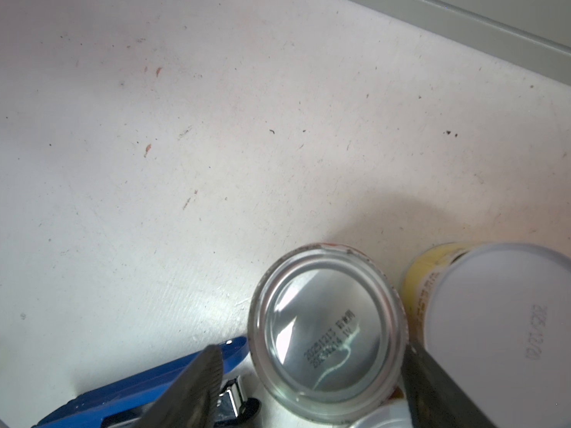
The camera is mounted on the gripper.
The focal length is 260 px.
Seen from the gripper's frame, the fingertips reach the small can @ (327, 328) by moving 0.8 centimetres to the right, 0.0 centimetres up and 1.3 centimetres forward.
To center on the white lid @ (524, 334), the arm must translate right.
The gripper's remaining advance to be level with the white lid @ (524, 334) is 1.1 centimetres.
